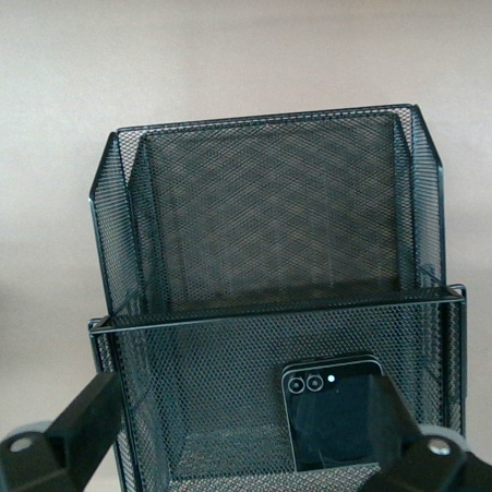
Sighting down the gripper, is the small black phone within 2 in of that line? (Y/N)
N
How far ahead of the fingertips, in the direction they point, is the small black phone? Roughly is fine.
roughly 5 in
